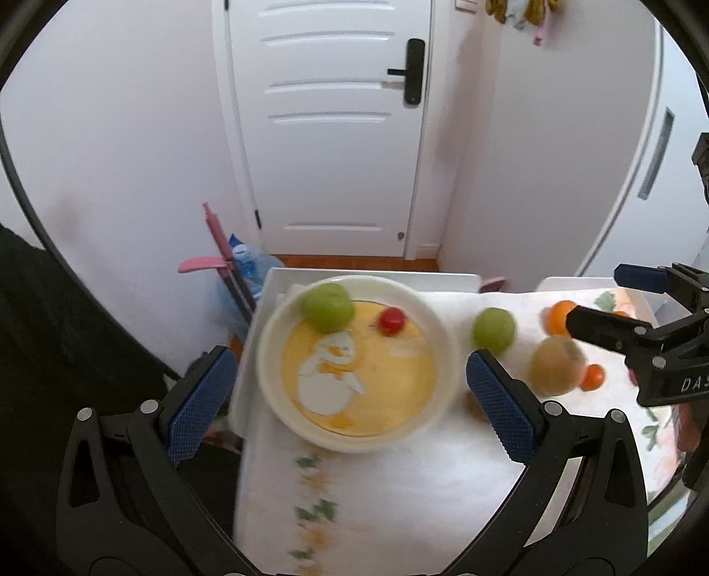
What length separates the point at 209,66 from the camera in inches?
26.94

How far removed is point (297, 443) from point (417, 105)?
1.089 m

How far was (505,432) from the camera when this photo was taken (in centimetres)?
7.2

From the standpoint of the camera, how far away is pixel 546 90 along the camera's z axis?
41.5 centimetres

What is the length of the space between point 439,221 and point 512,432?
132.3 cm

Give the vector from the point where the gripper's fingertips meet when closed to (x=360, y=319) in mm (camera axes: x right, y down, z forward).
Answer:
(9, 20, 181)

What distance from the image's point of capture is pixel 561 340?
0.745ft

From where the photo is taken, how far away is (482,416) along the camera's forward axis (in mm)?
231

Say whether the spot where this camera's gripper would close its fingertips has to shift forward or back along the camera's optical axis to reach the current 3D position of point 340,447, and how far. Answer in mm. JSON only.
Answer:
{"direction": "forward", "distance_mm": 56}

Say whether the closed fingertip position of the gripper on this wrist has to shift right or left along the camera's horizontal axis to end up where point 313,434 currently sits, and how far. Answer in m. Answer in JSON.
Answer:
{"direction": "left", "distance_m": 0.034}

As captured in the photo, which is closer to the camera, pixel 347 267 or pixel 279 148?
pixel 279 148

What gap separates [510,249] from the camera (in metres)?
0.701

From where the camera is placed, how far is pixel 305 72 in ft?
2.632

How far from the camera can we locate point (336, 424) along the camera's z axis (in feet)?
0.739

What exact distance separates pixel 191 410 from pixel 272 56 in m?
1.110

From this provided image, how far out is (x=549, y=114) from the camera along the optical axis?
0.433m

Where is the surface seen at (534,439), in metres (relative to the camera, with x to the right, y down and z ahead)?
(0.054, 0.050, 0.057)

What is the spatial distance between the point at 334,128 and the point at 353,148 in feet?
0.393

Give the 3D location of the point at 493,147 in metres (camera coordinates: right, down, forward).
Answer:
(0.468, -0.415, 0.753)

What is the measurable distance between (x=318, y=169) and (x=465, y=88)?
0.706 metres

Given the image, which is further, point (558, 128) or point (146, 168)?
point (146, 168)

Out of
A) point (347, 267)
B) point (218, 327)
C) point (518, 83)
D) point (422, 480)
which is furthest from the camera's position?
point (347, 267)

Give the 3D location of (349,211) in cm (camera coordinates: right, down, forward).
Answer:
(-2.0, -28.8, 127.2)

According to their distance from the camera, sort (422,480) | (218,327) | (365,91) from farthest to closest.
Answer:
(218,327)
(365,91)
(422,480)

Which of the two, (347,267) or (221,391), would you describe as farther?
(347,267)

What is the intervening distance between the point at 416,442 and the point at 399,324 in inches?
4.98

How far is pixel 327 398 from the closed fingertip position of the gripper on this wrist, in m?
0.147
